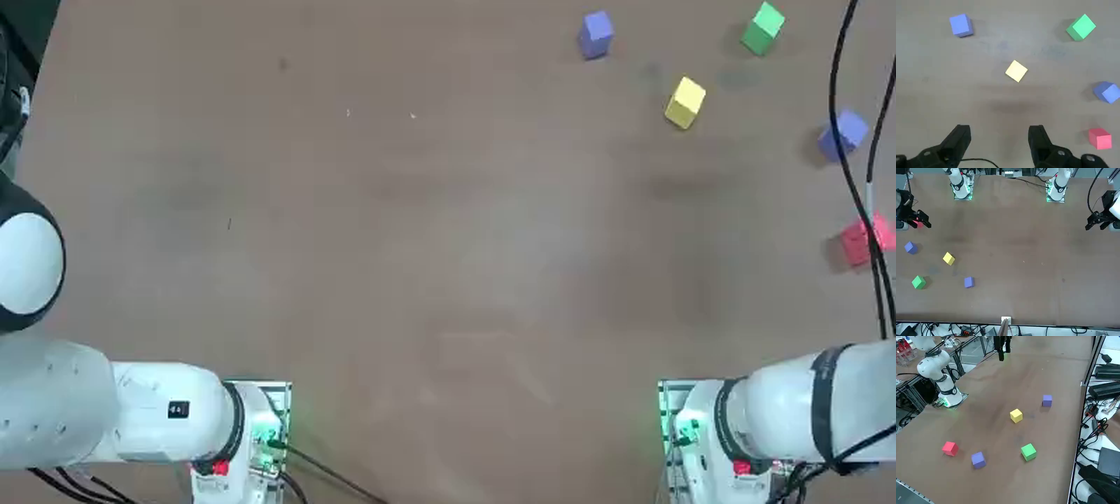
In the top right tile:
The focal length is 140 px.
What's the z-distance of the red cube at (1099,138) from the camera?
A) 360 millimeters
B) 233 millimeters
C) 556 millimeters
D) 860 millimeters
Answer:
C
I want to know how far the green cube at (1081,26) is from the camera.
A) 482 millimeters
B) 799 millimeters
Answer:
A
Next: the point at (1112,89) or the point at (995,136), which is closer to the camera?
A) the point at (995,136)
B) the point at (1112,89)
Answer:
B
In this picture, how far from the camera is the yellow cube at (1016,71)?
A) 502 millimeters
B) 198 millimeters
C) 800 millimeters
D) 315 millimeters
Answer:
A
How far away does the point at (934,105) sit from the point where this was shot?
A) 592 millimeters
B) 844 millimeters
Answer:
A
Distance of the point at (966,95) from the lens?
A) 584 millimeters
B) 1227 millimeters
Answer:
A
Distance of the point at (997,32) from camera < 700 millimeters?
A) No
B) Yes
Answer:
B
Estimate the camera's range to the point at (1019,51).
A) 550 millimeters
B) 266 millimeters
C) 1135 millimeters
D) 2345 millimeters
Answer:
A
